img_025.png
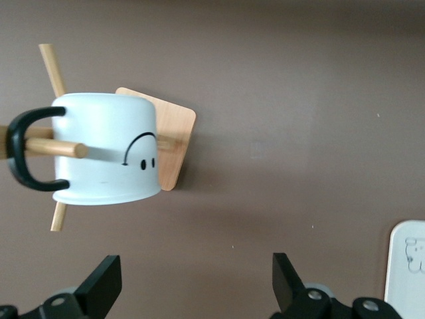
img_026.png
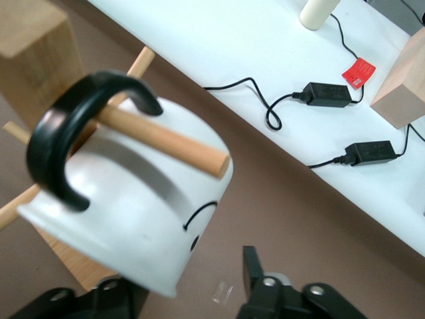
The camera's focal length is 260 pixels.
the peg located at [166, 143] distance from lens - 3.5 inches
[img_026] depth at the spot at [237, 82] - 21.3 inches
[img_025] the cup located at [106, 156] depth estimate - 8.0 inches
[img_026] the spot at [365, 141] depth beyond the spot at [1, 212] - 17.5 inches
